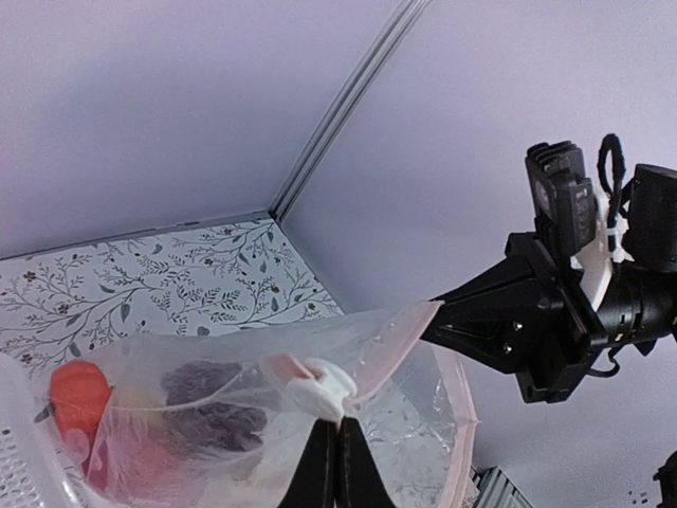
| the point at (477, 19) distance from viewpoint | 19 in. |
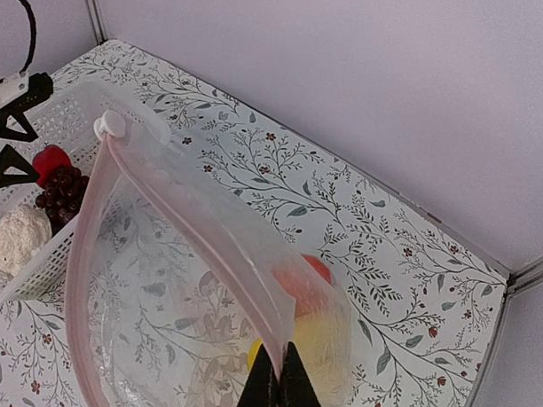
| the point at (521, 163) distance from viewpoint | 12 in. |
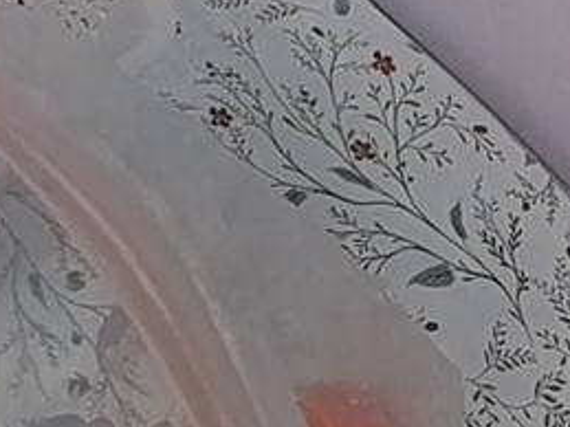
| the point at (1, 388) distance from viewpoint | 14 in. |
